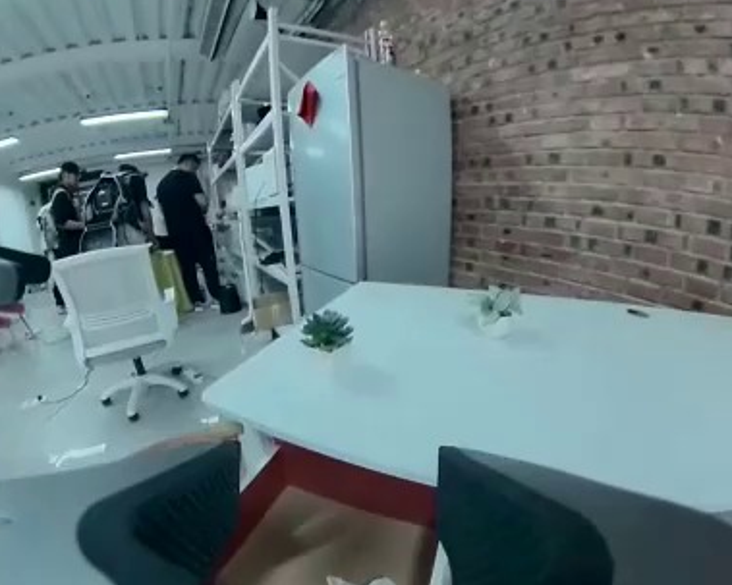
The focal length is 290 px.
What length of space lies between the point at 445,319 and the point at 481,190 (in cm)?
86.0

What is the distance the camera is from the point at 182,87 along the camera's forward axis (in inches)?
123.26

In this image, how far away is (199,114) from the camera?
166.67 inches

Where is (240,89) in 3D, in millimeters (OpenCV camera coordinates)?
(-841, -1426, 1681)

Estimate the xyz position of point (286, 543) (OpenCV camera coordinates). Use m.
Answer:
(-0.112, 0.382, 0.346)

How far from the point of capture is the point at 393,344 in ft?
1.515

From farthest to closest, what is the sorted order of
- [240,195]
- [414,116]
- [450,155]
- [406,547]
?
[240,195], [450,155], [414,116], [406,547]

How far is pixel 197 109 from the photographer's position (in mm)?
3970

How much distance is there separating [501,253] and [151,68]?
4.082 metres

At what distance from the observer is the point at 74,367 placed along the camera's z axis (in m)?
1.564

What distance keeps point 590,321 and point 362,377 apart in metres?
0.490

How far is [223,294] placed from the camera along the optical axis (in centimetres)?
261.6

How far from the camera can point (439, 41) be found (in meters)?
1.113

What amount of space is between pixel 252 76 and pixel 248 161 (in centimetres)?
70.7

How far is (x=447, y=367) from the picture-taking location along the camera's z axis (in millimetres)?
392

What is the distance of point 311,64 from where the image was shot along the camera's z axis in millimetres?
1459

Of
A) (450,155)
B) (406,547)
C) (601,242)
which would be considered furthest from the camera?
(450,155)

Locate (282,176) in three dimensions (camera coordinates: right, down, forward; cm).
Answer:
(-39.0, -56.0, 130.7)

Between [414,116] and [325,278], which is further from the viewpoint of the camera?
[325,278]

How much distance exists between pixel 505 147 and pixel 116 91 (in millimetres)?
4549

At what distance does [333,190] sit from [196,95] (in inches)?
169.56

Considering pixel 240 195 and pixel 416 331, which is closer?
pixel 416 331

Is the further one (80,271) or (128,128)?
(128,128)
